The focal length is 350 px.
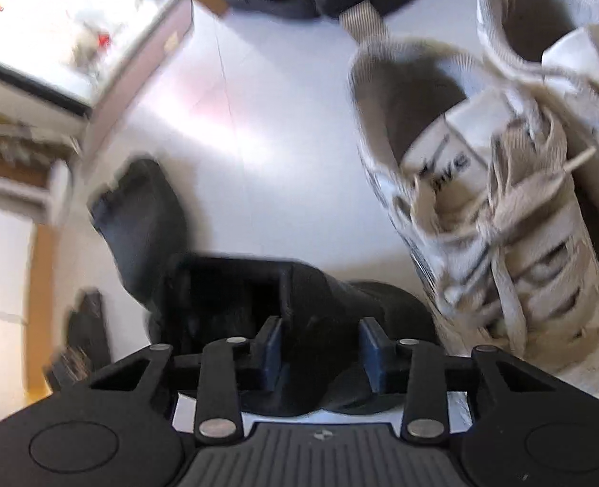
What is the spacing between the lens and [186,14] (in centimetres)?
75.7

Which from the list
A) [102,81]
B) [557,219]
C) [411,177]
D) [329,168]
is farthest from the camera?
[102,81]

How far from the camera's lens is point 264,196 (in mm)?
353

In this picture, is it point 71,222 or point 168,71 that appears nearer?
point 168,71

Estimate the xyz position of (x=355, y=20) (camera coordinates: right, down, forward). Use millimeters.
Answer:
(28, -119, 160)

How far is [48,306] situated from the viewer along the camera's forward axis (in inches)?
35.49

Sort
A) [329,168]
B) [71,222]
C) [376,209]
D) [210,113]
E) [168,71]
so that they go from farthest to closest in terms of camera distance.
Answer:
[71,222], [168,71], [210,113], [329,168], [376,209]

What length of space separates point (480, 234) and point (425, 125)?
0.344 feet

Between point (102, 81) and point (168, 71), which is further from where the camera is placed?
point (102, 81)

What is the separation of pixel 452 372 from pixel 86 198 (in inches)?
39.80

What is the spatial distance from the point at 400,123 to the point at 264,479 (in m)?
0.185

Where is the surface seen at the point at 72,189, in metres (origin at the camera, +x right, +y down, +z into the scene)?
(-0.783, -0.180, 1.023)

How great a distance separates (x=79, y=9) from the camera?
1.514m

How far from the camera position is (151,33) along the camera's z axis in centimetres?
94.0

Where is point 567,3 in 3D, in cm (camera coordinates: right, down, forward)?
(14.5, -13.5, 11.7)

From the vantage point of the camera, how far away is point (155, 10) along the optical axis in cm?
100.7

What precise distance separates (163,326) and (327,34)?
360 millimetres

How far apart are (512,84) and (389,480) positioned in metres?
0.138

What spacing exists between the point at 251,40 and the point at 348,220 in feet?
1.200

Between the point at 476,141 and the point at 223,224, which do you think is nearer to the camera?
the point at 476,141

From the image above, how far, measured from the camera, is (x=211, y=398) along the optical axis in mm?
67

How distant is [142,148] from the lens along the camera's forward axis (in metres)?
0.630

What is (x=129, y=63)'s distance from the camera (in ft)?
3.270
